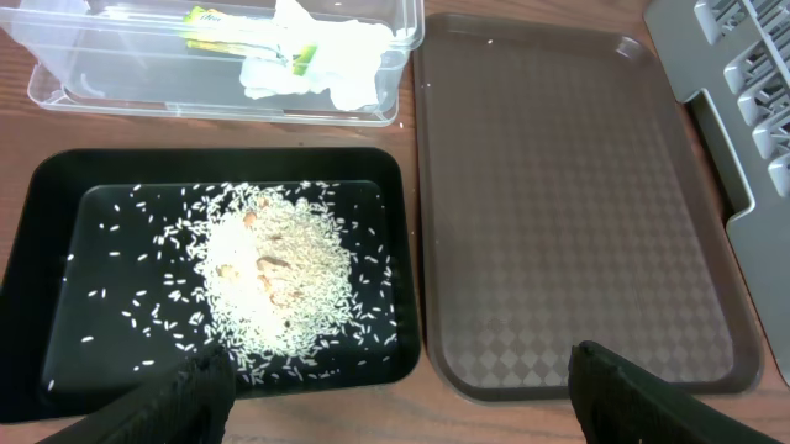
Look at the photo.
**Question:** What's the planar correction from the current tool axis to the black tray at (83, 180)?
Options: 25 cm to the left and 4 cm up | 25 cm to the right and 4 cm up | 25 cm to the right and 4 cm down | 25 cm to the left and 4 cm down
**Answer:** 25 cm to the left and 4 cm down

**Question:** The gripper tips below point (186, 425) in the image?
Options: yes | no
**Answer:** no

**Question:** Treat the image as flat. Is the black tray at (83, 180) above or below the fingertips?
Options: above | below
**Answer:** above

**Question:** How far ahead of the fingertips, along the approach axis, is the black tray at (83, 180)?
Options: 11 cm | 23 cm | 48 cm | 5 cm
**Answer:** 23 cm

